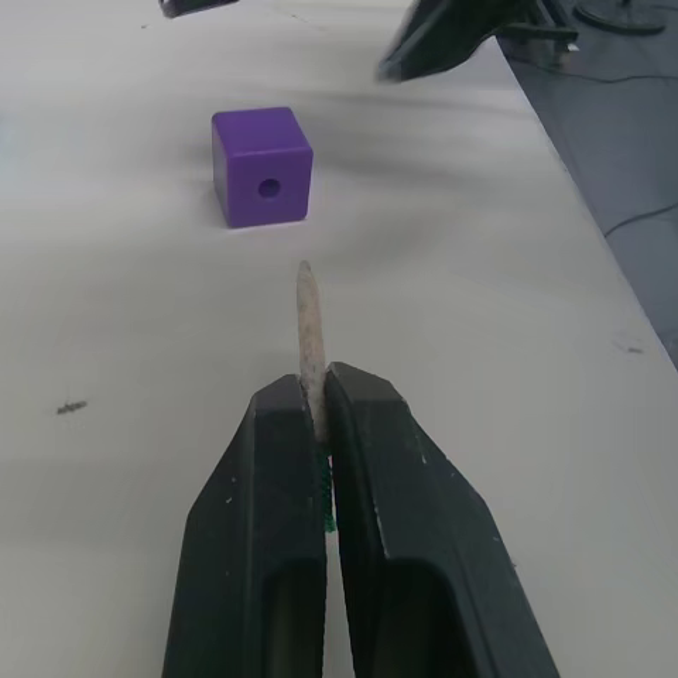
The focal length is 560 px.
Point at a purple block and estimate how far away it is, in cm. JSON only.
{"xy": [262, 165], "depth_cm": 17.5}
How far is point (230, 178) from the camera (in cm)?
17.6
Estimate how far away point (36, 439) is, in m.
0.133
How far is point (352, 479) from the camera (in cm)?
7.0
